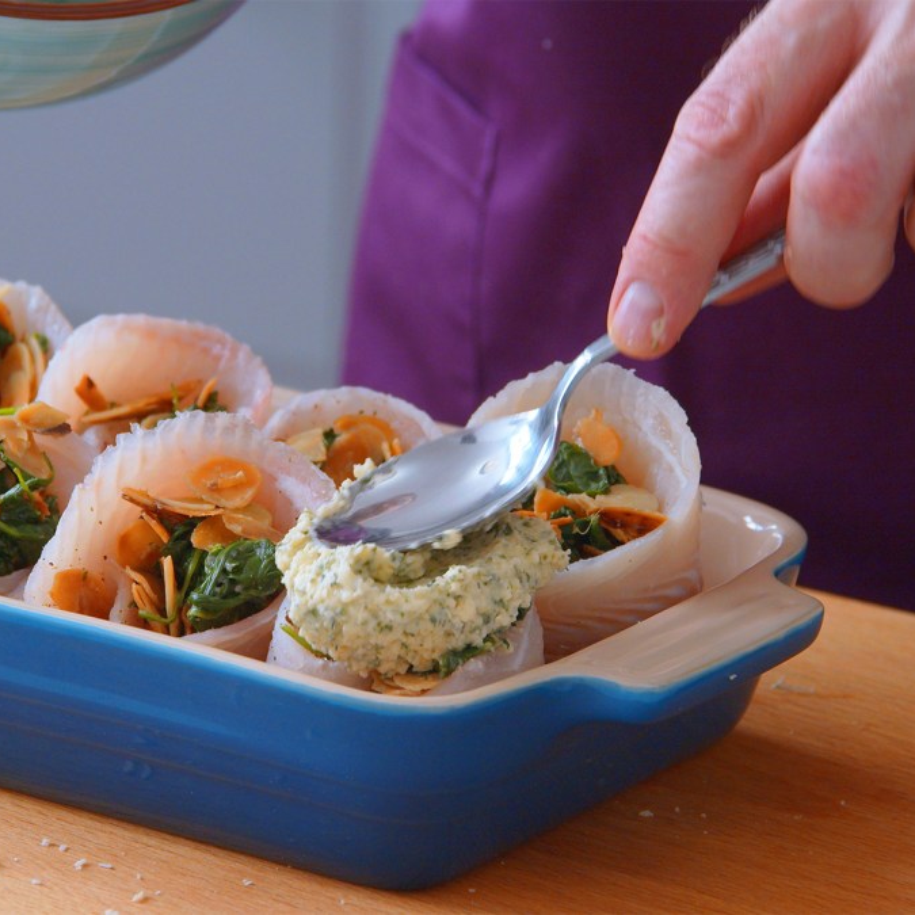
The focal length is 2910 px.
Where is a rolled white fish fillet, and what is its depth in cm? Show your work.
Position in the image: (171, 479)
Edges: (30, 570), (304, 460)
Span in the image = sqrt((304 - 30)^2 + (570 - 460)^2) = 295 px
Physical span: about 7.3 cm
Distance = focal length * physical span / span in the image = 2910 * 7.3 / 295 = 72.0 cm
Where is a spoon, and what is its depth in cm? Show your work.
Position in the image: (485, 453)
Edges: (334, 544), (785, 237)
Span in the image = sqrt((785 - 334)^2 + (544 - 237)^2) = 546 px
Physical span: about 13.3 cm
Distance = focal length * physical span / span in the image = 2910 * 13.3 / 546 = 70.9 cm
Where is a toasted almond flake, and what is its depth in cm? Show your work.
Position in the image: (168, 503)
Edges: (122, 495), (220, 511)
Span in the image = sqrt((220 - 122)^2 + (511 - 495)^2) = 99 px
Physical span: about 2.4 cm
Distance = focal length * physical span / span in the image = 2910 * 2.4 / 99 = 70.5 cm
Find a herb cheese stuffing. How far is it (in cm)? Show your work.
Position in the image: (412, 593)
Edges: (289, 609), (565, 567)
Span in the image = sqrt((565 - 289)^2 + (609 - 567)^2) = 279 px
Physical span: about 6.4 cm
Distance = focal length * physical span / span in the image = 2910 * 6.4 / 279 = 66.8 cm
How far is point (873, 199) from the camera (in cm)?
67.7
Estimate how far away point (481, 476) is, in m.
0.712
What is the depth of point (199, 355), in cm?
81.2
